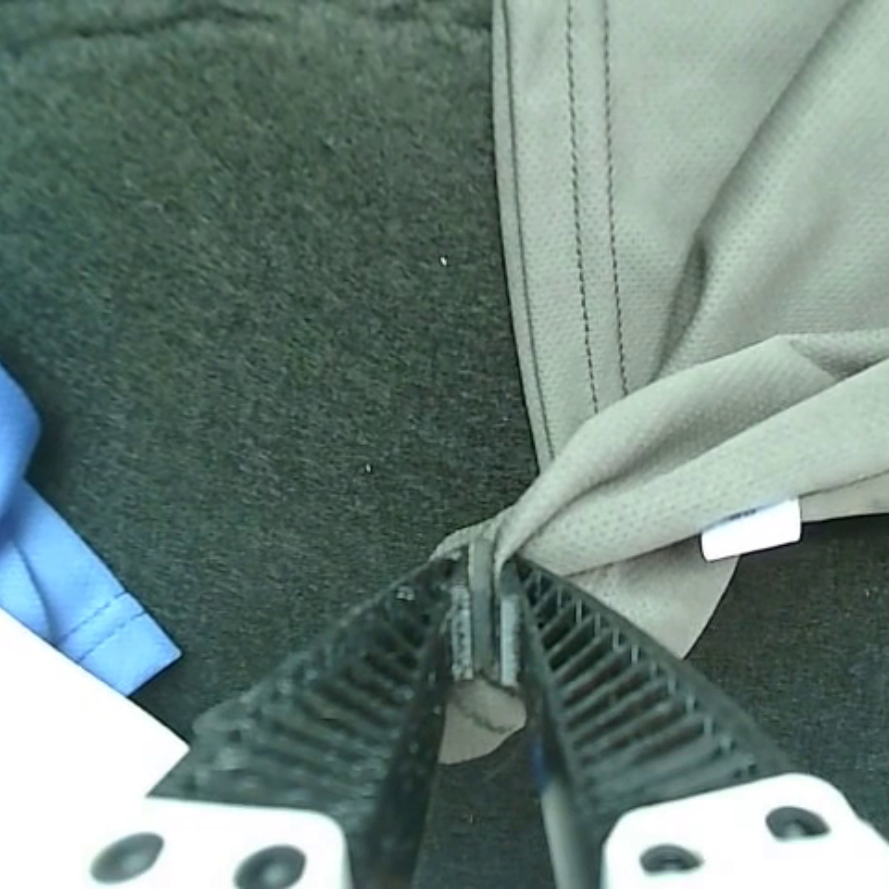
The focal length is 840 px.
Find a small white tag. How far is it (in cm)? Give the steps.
Location: (752, 534)
Endpoints: (701, 542), (800, 519)
Size in the image = √((800 − 701)² + (542 − 519)²) = 102 px
Real size ≈ 1.8 cm
Depth = focal length × real size ÷ size in the image = 840 × 1.8 ÷ 102 = 14.8 cm
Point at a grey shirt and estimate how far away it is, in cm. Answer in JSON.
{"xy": [826, 278], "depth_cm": 15.3}
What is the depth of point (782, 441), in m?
0.14
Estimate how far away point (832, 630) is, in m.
0.19
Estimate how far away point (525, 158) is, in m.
0.15
